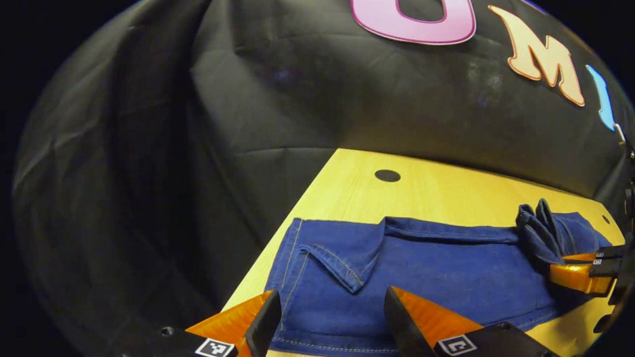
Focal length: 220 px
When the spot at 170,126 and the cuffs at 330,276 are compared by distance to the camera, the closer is the cuffs at 330,276.
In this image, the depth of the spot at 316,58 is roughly seventeen inches.
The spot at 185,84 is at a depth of nineteen inches.
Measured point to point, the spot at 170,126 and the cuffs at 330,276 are twenty-one inches apart.
